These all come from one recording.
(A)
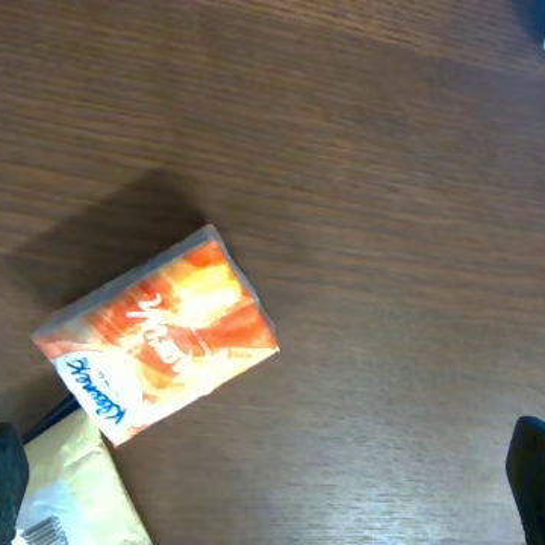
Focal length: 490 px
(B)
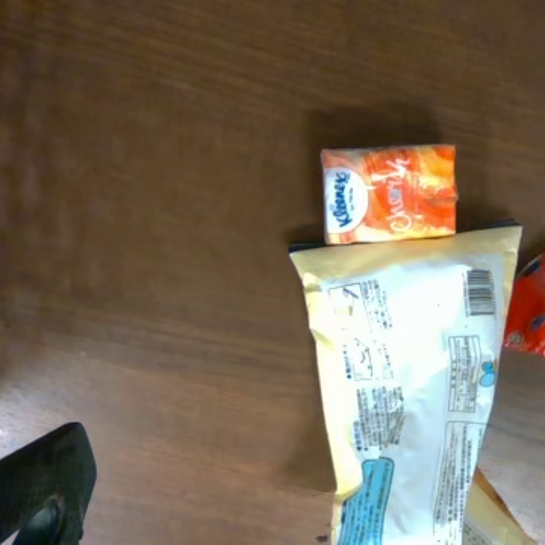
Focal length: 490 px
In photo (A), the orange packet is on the left.
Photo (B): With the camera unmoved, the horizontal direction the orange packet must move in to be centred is left.
